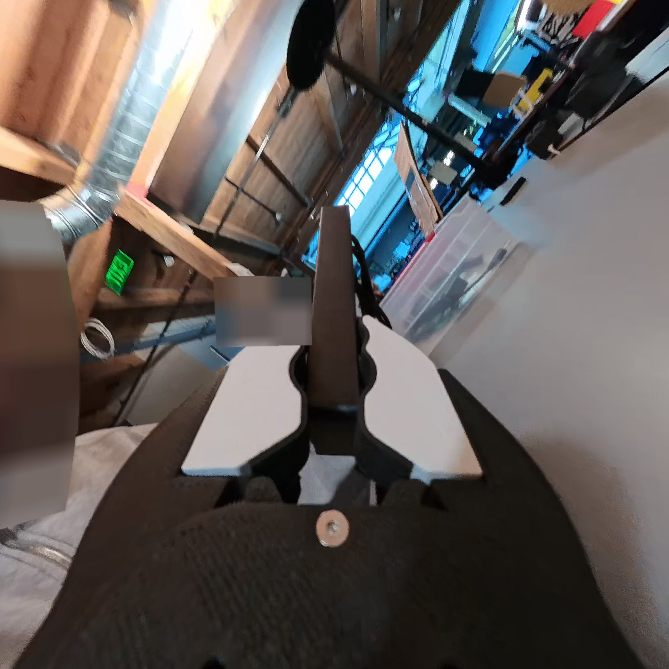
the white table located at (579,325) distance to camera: 19 centimeters
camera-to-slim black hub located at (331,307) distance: 13 centimeters
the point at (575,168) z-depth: 40 centimeters
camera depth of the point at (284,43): 202 centimeters
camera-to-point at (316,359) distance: 11 centimeters
